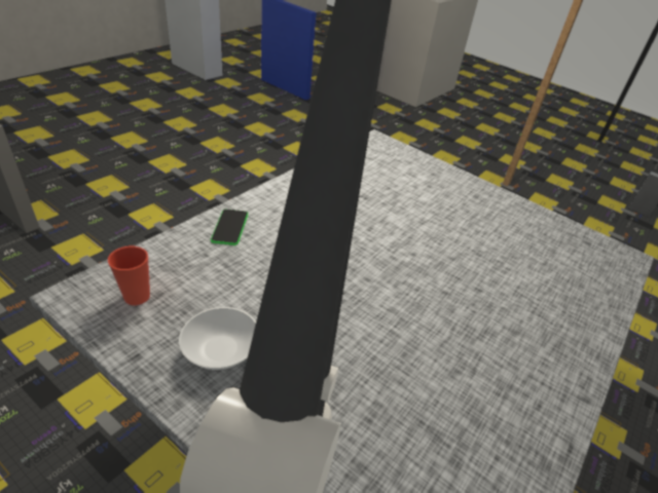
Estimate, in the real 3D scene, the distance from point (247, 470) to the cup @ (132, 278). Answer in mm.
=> 842
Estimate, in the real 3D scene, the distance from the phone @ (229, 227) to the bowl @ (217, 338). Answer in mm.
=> 364
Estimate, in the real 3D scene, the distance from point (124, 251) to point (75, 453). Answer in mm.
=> 770
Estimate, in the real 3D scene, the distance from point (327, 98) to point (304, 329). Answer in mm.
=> 149
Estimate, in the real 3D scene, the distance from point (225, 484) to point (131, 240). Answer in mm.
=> 2086
